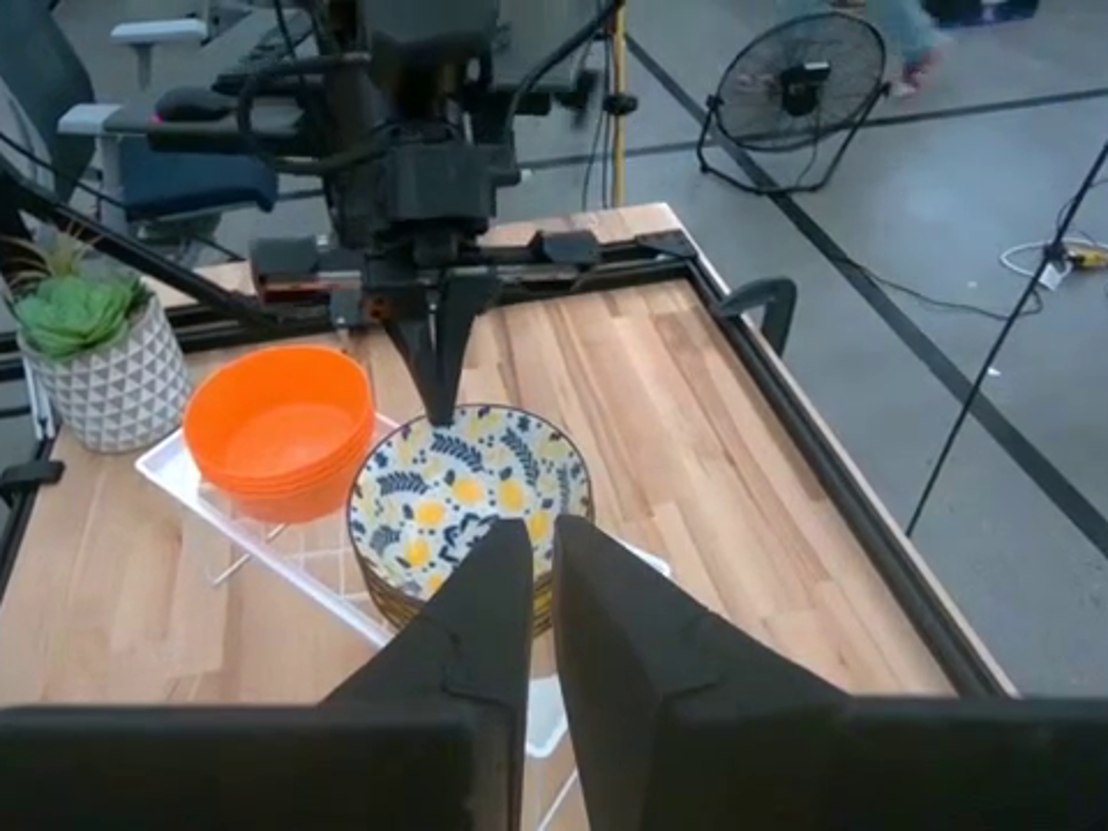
If the top patterned bowl near x=490, y=469 were picked up and set down at the plain orange mini bowl near x=280, y=414, it would have traveled across the image to the left.
From the potted green plant near x=95, y=335, the spot where the top patterned bowl near x=490, y=469 is lies, in the camera's frame, 0.349 m to the right, 0.105 m down and 0.243 m back.
